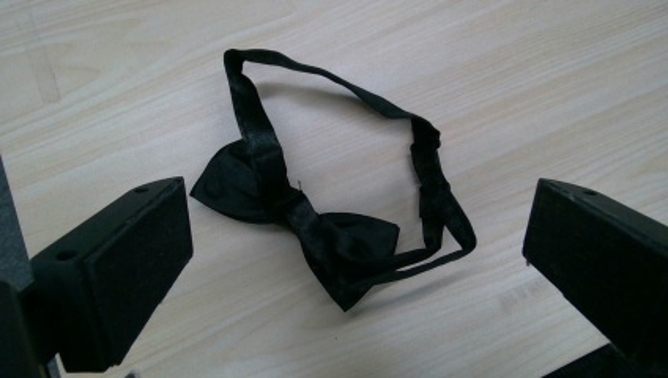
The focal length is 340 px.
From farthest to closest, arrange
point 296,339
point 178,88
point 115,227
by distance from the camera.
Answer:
point 178,88, point 296,339, point 115,227

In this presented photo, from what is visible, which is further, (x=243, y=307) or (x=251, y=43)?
(x=251, y=43)

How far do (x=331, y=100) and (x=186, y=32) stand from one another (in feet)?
0.302

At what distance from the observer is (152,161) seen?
0.590 ft

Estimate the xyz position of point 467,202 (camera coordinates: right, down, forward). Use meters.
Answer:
(0.070, 0.007, 0.181)

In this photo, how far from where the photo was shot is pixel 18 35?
19.0 centimetres

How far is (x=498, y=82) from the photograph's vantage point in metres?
0.194

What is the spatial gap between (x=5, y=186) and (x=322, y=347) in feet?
0.594

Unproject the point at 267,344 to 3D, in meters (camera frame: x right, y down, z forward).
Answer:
(-0.033, 0.075, 0.165)

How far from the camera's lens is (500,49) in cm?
19.8

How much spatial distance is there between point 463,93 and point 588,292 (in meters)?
0.142

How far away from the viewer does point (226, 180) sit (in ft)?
0.537

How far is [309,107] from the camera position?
0.188 meters

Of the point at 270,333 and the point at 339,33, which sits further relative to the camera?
the point at 339,33

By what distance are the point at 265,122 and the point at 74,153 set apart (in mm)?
110

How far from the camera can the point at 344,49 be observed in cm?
19.5

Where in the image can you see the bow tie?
(315, 229)

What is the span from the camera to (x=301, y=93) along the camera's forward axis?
0.622ft
